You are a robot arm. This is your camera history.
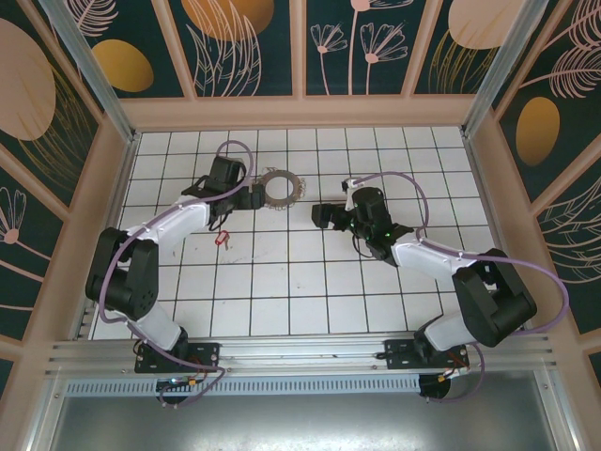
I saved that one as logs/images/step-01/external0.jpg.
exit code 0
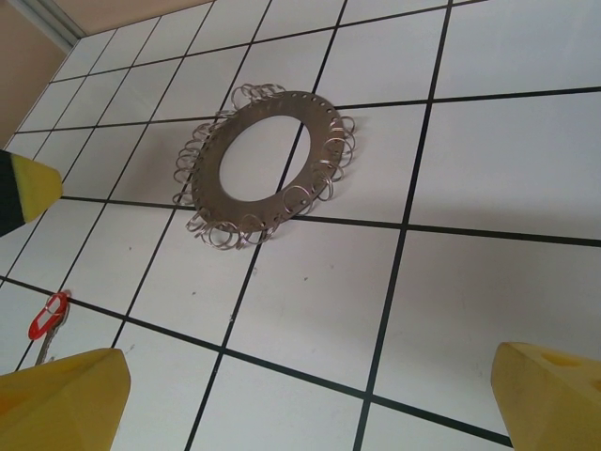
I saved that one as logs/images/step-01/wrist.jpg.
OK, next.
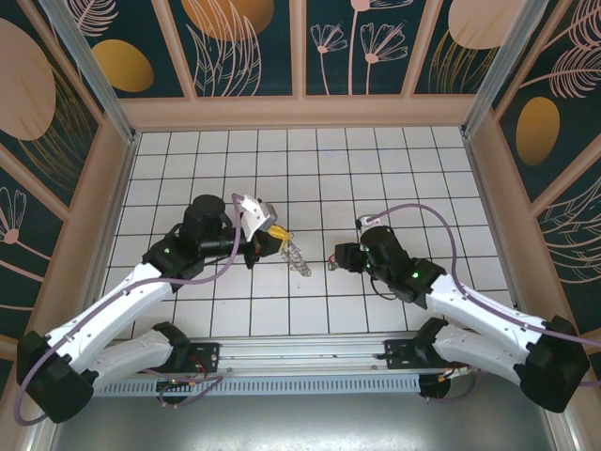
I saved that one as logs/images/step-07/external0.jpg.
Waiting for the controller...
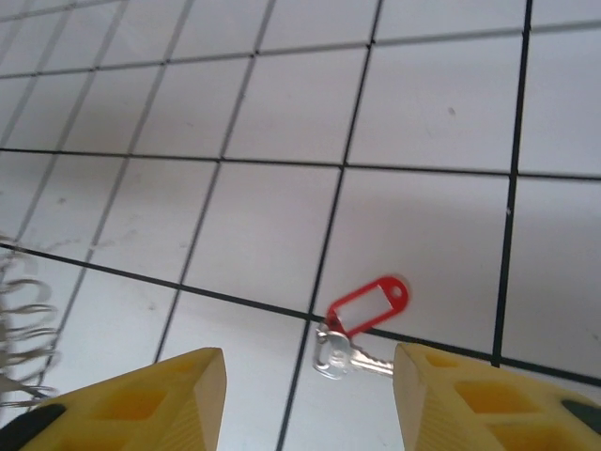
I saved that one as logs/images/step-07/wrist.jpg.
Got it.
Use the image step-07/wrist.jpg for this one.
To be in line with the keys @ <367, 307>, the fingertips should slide 3.6 cm right.
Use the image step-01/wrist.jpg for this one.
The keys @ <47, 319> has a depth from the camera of 32.7 cm.
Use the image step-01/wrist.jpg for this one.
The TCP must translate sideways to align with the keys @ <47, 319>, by 22.8 cm left.
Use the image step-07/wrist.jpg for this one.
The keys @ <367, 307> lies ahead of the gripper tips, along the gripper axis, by 10.1 cm.
